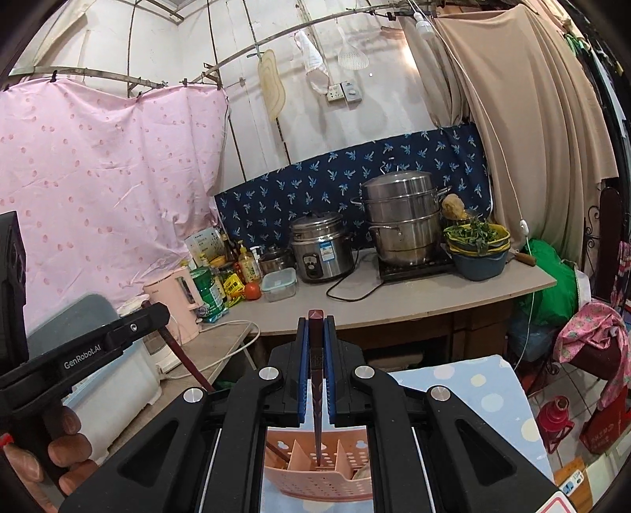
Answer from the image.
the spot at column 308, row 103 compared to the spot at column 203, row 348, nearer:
The spot at column 203, row 348.
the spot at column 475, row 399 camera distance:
346 mm.
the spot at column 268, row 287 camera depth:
945 mm.
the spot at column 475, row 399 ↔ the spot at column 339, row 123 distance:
1270 mm.
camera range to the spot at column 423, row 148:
977 mm.
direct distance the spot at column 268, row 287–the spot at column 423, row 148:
936 mm.
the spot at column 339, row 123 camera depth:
1114 mm.
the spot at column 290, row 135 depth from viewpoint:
1180 mm.
